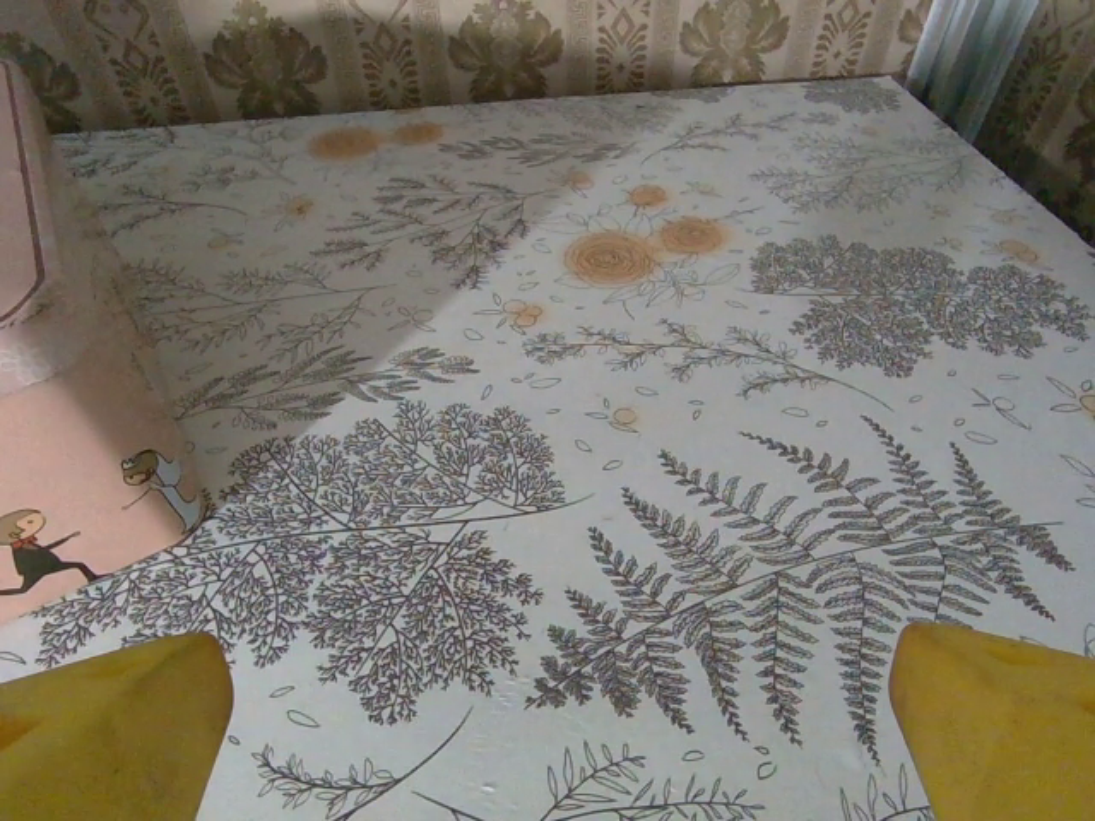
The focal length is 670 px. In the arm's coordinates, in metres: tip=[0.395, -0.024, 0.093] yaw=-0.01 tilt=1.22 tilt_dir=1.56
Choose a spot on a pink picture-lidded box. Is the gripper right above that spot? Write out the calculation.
Pink picture-lidded box: at (100, 491)
Spot straight below the gripper: (567, 814)
Error right in the picture ≈ -0.118 m
Error up in the picture ≈ 0.067 m
Picture right, in the arm's axes = (cos(yaw), sin(yaw)) = (cos(-0.01), sin(-0.01)) = (1.000, -0.010)
Picture up, in the arm's axes = (-sin(yaw), cos(yaw)) = (0.010, 1.000)
Move = error right × picture right + error up × picture up = -0.118 × (1.000, -0.010) + 0.067 × (0.010, 1.000) = (-0.117, 0.068) m
Target = tip + move = (0.395, -0.024) + (-0.117, 0.068) = (0.278, 0.044) m
Distance to move = √((-0.117)² + 0.068²) = 0.135 m
Lined up (within 0.02 m)? 0.135 ≥ 0.02, so no
